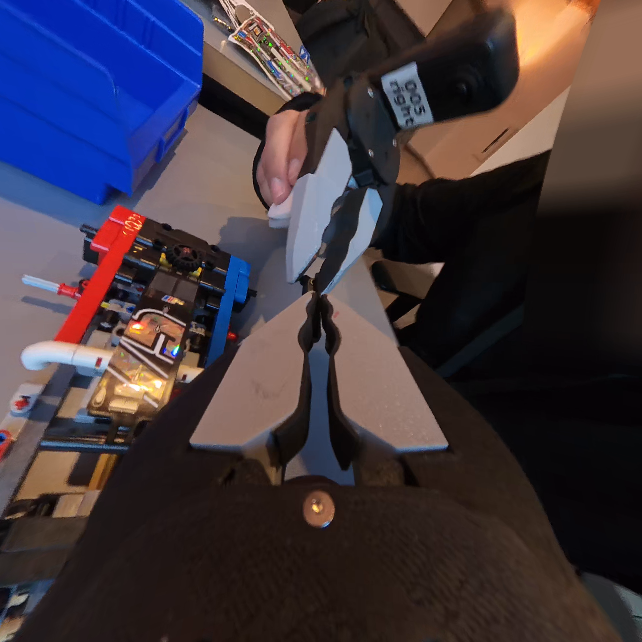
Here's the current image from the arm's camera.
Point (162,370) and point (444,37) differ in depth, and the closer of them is point (162,370).
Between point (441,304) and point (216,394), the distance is 34 centimetres.
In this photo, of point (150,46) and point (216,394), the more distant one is point (150,46).
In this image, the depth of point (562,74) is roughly 365 centimetres.
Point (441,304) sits 36 centimetres from the camera.
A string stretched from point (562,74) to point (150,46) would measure 571 centimetres.
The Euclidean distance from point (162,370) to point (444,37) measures 24 centimetres.
